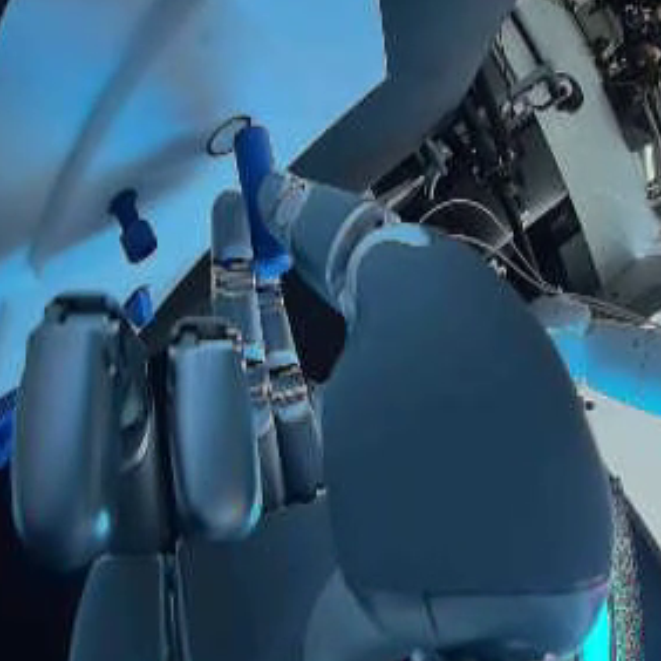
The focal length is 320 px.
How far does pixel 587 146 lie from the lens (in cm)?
204.8

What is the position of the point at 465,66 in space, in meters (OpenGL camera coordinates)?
(0.154, 0.241, -0.293)

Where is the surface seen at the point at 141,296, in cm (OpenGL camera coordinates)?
(-12.5, 1.7, -18.8)

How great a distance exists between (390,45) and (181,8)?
0.143m

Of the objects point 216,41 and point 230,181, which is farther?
point 230,181

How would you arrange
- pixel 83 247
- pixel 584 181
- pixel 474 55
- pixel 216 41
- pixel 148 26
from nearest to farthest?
pixel 148 26
pixel 216 41
pixel 83 247
pixel 474 55
pixel 584 181

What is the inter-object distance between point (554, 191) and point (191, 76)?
1755 mm

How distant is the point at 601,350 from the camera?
0.344m

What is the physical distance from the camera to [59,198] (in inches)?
3.19

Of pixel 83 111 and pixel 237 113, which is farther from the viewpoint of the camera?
pixel 237 113

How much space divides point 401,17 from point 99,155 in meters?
0.160

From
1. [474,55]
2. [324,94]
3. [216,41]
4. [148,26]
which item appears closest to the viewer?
[148,26]

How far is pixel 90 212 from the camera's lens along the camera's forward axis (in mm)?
97

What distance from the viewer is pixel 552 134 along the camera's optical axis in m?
2.074

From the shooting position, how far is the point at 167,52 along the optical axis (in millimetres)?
71

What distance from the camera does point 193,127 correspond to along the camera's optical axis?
0.106 metres

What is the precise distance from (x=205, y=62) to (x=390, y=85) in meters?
0.182

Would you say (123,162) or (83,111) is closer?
(83,111)

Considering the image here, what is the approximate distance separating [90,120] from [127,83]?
14mm

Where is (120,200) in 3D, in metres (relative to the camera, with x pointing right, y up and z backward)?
(-0.082, 0.040, -0.103)

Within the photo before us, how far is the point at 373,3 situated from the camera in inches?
4.51

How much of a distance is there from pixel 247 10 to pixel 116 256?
0.369ft

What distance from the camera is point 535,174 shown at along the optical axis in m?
1.307
